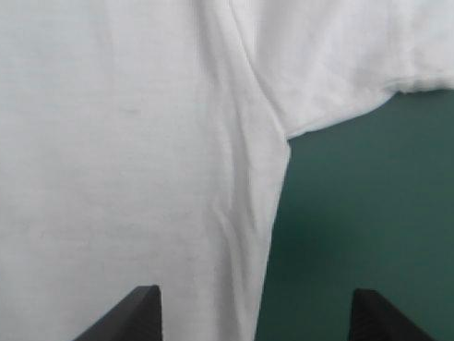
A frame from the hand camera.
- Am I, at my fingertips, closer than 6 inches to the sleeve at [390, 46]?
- yep
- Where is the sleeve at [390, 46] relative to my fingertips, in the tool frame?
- right 2.0 inches, up 2.6 inches, forward 3.2 inches
